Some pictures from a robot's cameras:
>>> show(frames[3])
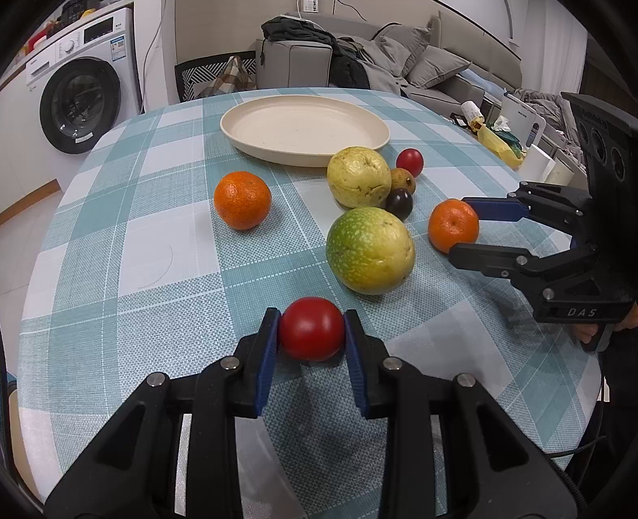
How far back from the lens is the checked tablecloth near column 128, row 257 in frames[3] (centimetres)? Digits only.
14.3

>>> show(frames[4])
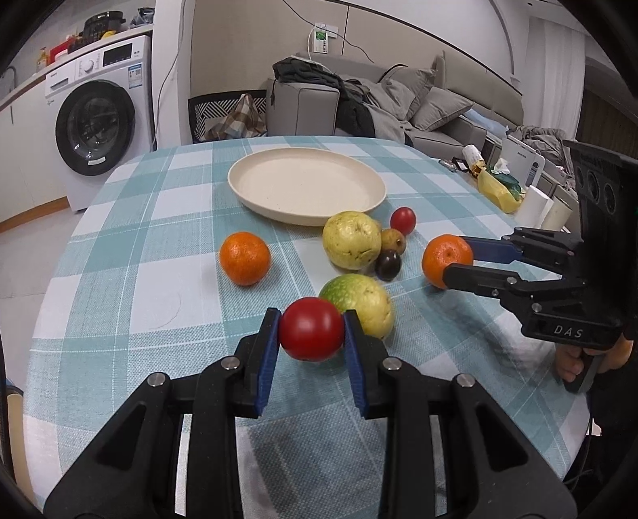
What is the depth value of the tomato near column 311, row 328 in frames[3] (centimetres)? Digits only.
10.4

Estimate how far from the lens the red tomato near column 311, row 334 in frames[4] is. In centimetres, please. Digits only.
10.3

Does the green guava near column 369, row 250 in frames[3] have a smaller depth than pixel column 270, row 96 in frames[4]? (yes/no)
yes

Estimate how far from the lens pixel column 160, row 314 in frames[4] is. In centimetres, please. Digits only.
15.8

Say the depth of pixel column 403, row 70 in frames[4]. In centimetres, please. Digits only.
117.2

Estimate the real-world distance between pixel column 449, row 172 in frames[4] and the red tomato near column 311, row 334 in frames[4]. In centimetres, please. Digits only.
53.2

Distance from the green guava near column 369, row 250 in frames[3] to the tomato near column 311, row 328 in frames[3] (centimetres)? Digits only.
4.6

